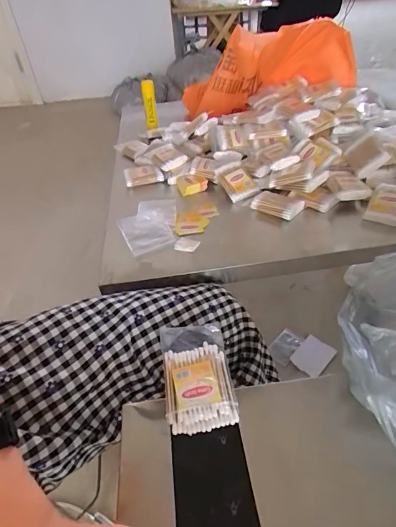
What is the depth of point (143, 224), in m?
0.559
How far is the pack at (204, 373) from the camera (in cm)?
34.1
